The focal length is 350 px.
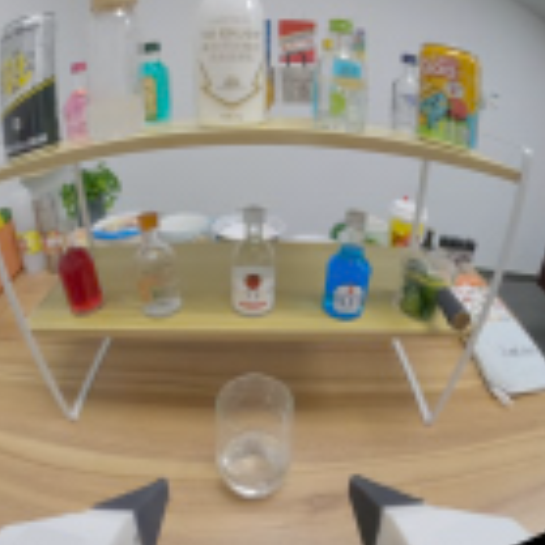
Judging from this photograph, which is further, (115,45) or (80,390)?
(80,390)

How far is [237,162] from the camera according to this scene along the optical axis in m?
2.003

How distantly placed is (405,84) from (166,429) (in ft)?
1.584

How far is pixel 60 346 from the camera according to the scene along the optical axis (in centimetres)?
49.2

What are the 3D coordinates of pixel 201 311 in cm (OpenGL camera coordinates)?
(-6.7, -3.7, -32.2)

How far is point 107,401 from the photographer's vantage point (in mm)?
401

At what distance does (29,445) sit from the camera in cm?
31.7

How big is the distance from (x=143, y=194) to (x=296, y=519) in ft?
6.972

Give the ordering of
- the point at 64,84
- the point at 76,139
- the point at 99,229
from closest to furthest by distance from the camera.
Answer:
1. the point at 76,139
2. the point at 99,229
3. the point at 64,84

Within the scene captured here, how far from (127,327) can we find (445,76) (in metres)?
0.354

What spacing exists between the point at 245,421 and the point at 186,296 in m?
0.141

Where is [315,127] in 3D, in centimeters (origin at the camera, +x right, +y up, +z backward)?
(3.3, 11.1, -24.3)

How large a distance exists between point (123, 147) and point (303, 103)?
6.140ft

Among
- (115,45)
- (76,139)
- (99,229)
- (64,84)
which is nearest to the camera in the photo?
(115,45)

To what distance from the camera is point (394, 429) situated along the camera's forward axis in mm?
383

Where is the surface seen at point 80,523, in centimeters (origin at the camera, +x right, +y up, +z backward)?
(-5.7, -7.2, -6.8)

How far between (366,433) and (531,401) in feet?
1.027

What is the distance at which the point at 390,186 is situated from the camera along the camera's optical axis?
2090mm

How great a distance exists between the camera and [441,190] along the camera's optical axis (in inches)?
82.48

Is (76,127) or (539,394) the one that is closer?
(76,127)

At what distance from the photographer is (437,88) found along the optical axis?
8.68 inches

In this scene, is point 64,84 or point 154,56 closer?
point 154,56

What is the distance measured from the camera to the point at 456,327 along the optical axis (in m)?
0.259
